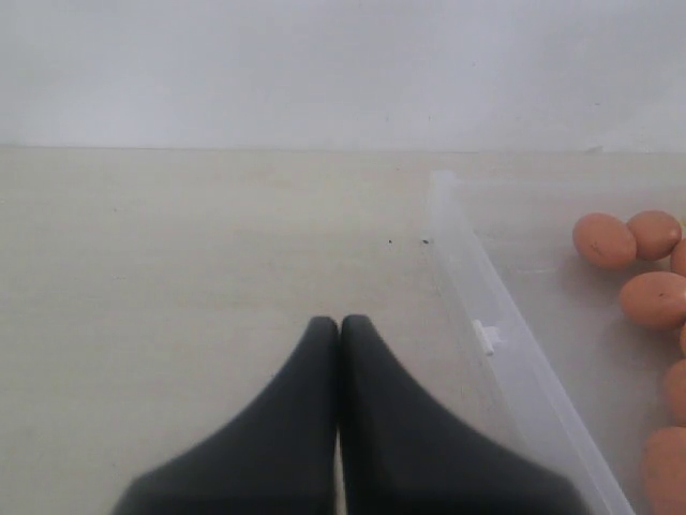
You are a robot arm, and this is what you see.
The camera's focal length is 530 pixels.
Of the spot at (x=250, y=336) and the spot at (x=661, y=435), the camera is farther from the spot at (x=250, y=336).
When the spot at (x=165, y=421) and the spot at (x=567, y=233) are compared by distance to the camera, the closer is the spot at (x=165, y=421).
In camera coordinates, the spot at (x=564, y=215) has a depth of 371mm.
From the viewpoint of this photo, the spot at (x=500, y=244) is 375mm away.
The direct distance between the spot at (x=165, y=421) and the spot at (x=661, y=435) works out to 217mm.
